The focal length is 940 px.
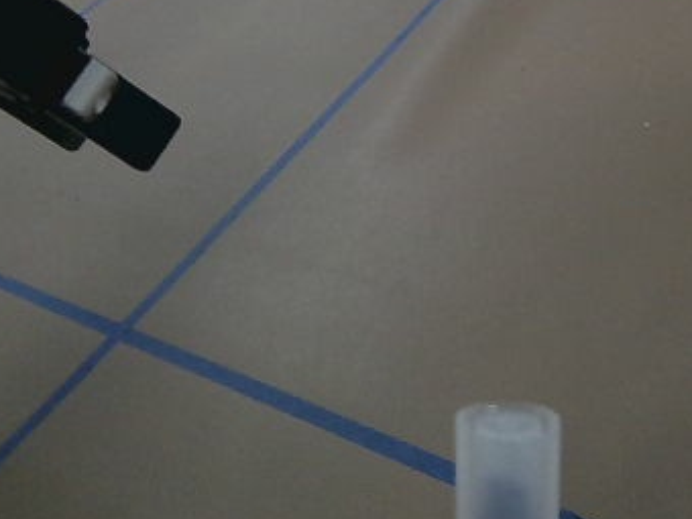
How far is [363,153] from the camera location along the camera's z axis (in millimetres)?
657

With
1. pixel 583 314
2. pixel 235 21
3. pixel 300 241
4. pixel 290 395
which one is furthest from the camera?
pixel 235 21

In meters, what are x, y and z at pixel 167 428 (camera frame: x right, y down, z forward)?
(-0.098, 0.092, 0.542)

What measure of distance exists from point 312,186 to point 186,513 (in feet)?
0.802

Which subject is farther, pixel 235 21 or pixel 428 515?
pixel 235 21

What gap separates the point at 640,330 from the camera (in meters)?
0.463

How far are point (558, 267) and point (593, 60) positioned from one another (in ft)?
0.639

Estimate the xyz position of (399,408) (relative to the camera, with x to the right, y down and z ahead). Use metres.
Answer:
(0.028, 0.075, 0.488)

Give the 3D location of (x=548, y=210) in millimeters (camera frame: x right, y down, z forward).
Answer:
(119, -29, 546)

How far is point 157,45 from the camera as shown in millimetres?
910

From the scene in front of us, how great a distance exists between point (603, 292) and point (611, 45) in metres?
0.229

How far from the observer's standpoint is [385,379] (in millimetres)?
506

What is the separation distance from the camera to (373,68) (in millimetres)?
732

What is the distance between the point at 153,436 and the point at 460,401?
0.177 metres

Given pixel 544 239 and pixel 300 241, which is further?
pixel 300 241

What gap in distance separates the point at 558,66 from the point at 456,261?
18.8cm

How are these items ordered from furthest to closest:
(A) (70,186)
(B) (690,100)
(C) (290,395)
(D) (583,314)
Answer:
(A) (70,186) → (B) (690,100) → (C) (290,395) → (D) (583,314)

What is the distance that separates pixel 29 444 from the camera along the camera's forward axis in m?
0.576

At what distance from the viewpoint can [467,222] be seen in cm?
56.6

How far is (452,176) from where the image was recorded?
0.602 metres

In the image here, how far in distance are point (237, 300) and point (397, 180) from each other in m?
0.130

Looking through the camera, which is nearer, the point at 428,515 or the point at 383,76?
the point at 428,515

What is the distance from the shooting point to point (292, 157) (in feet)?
2.253
